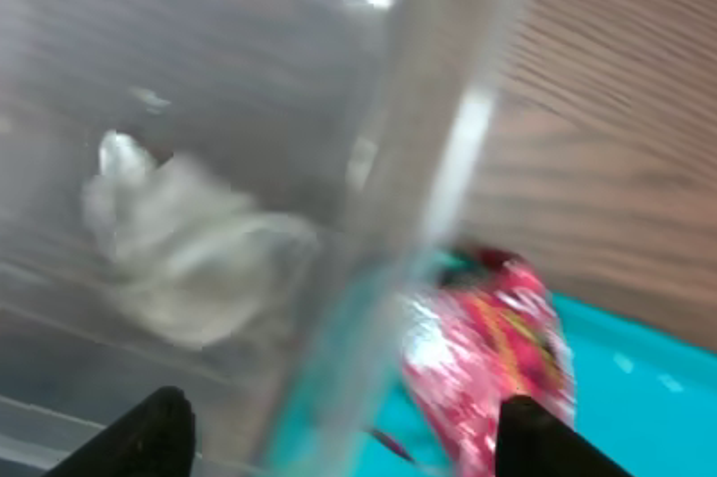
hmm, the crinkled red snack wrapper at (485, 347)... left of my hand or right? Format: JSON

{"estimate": "right"}

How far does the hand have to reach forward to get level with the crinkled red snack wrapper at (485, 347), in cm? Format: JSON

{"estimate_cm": 11.8}

